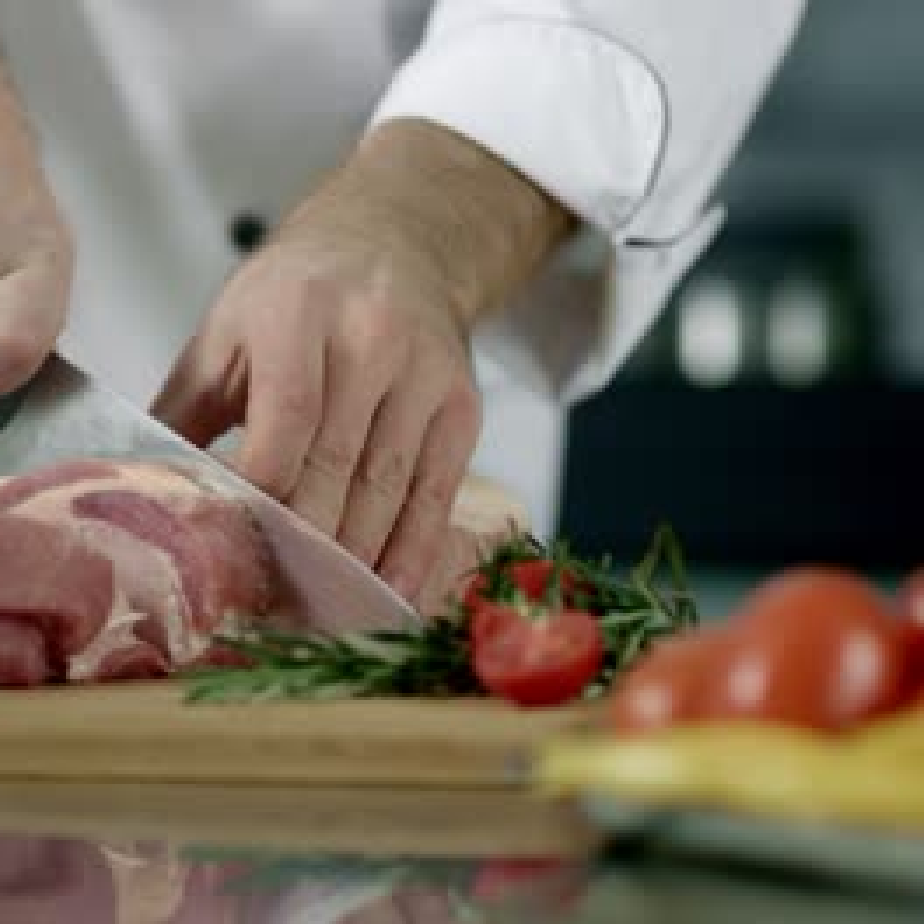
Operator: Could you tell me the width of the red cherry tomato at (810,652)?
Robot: Close to 0.05 metres.
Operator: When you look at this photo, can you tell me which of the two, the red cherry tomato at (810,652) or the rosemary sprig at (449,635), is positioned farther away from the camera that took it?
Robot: That would be the rosemary sprig.
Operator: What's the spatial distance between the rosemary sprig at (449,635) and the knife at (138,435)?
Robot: Around 0.19 metres, point to point.
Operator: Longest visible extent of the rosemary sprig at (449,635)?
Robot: It's 0.17 metres long.
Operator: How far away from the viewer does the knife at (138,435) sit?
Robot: Estimated at 1.62 metres.
